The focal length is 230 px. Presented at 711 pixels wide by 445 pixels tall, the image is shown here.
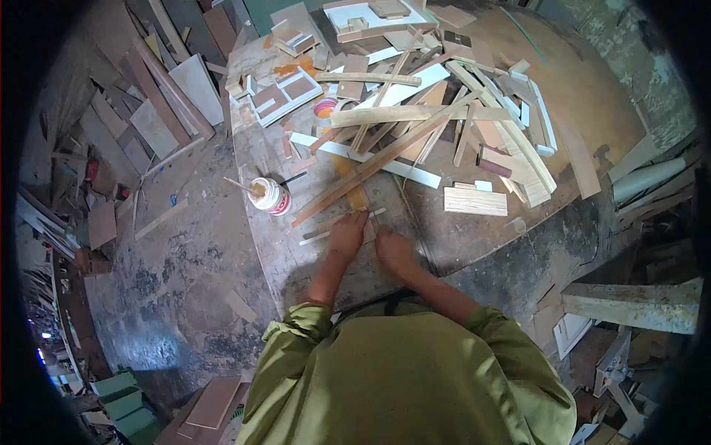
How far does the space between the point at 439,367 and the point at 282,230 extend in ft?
1.74

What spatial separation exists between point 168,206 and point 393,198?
89.84 inches

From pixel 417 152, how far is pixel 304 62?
0.60 metres

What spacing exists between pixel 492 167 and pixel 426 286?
36.1 cm

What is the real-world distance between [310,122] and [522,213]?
688 mm

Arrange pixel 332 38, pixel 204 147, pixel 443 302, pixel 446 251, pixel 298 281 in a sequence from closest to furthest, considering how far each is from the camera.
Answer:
1. pixel 443 302
2. pixel 446 251
3. pixel 298 281
4. pixel 332 38
5. pixel 204 147

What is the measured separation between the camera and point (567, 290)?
4.648 ft

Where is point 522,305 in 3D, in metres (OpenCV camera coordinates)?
(1.218, 0.650, 1.339)

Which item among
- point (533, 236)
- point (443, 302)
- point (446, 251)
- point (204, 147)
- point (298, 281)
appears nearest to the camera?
point (443, 302)

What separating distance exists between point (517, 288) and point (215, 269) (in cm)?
234.5

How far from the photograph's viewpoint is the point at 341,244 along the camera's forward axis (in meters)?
0.48

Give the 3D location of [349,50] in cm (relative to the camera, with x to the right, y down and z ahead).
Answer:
(-4.8, -60.3, 64.3)

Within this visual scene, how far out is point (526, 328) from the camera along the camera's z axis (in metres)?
1.32

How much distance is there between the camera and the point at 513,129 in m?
0.55

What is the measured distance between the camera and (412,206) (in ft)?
1.83

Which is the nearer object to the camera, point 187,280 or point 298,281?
point 298,281

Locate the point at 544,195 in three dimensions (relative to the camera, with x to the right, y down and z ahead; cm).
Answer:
(55.1, -7.7, 52.8)

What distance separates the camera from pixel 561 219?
146.8 centimetres

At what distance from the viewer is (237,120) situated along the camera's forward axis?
682 millimetres

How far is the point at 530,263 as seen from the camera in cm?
139.9

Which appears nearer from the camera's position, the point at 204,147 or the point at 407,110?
the point at 407,110

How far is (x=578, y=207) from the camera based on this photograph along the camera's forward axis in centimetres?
138.9

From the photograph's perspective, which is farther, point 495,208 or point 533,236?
point 533,236
